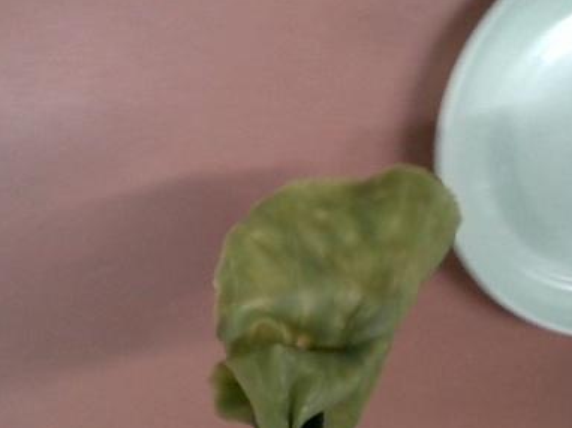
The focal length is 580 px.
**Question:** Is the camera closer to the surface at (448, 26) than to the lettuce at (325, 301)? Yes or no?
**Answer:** no

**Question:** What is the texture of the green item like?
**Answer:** It looks wrinkled and folded, with mottled lighter and darker patches.

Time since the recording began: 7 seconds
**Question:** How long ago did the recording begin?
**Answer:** 7 seconds ago

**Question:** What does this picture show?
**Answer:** A crumpled green leaf-like item is in front of a pinkish surface, with part of a pale mint plate at the right edge.

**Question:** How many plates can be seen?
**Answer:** There is one plate.

